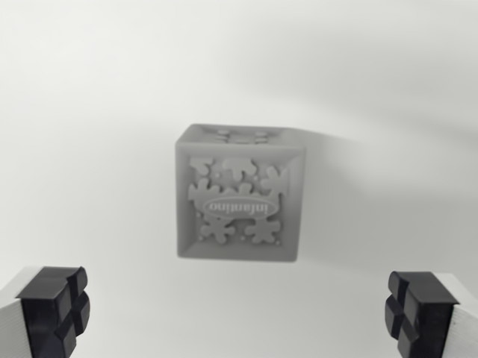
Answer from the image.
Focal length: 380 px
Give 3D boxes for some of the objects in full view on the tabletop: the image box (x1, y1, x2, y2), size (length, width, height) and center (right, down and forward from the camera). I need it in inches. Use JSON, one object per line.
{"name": "gray toy block", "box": [176, 125, 305, 261], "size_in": [2.2, 2.1, 1.9], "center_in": [0.0, 0.2, 7.3]}

